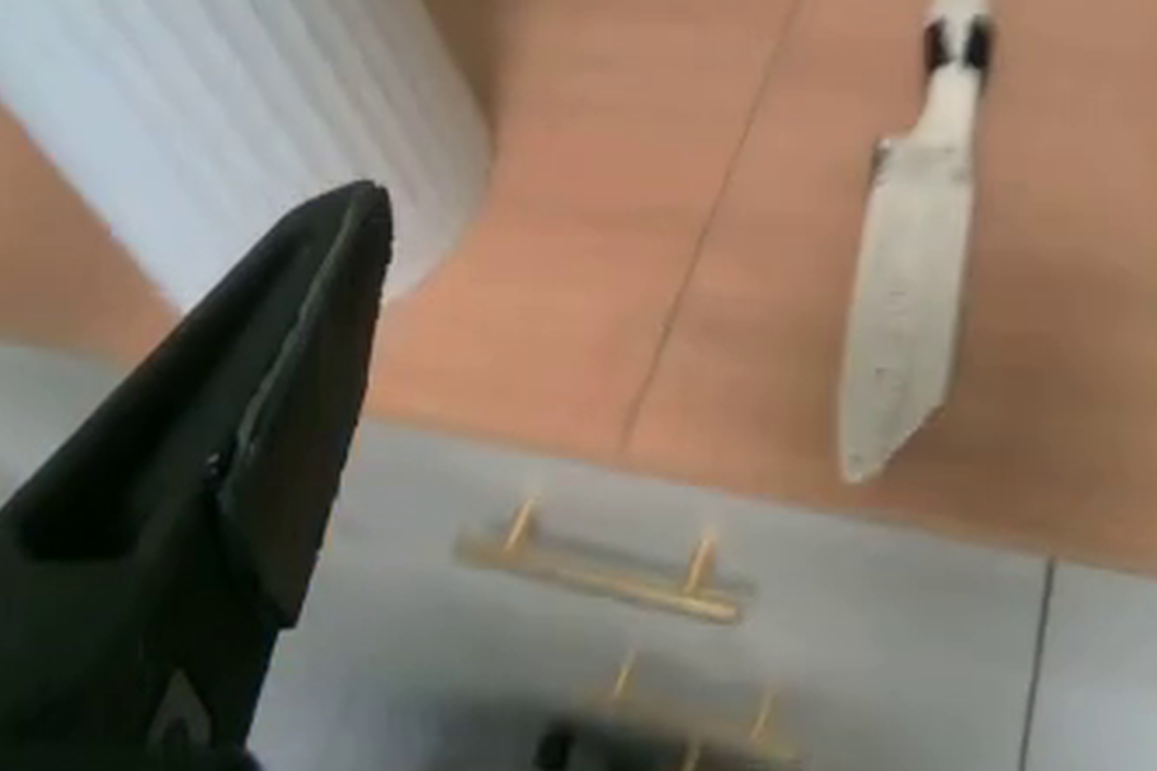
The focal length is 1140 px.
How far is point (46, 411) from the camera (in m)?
0.638
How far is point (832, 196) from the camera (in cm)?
46.3
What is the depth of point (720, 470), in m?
0.403
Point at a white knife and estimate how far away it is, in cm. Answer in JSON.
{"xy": [901, 335], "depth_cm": 41.1}
